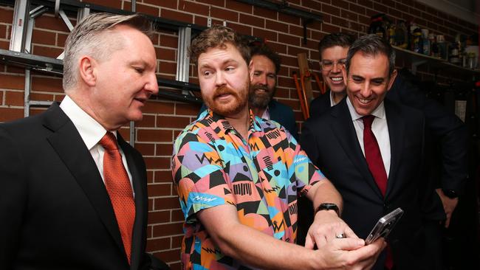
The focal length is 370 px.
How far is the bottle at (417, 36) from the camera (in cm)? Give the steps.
Endpoints: (415, 24), (417, 52)
Physical span ≈ 30.6 cm
Apparent span = sqrt((417 - 415)^2 + (52 - 24)^2) = 28 px
Depth = focal length * physical span / apparent span = 370 * 30.6 / 28 = 404.4 cm
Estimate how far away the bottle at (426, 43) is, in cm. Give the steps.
Endpoints: (425, 28), (427, 55)
Physical span ≈ 28.5 cm
Apparent span = sqrt((427 - 425)^2 + (55 - 28)^2) = 27 px
Depth = focal length * physical span / apparent span = 370 * 28.5 / 27 = 390.6 cm
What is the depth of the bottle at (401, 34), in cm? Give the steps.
Endpoints: (401, 20), (401, 48)
Physical span ≈ 28.1 cm
Apparent span = 48 - 20 = 28 px
Depth = focal length * physical span / apparent span = 370 * 28.1 / 28 = 371.3 cm
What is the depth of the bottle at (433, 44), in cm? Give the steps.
Endpoints: (433, 33), (434, 56)
Physical span ≈ 26.4 cm
Apparent span = sqrt((434 - 433)^2 + (56 - 33)^2) = 23 px
Depth = focal length * physical span / apparent span = 370 * 26.4 / 23 = 424.7 cm
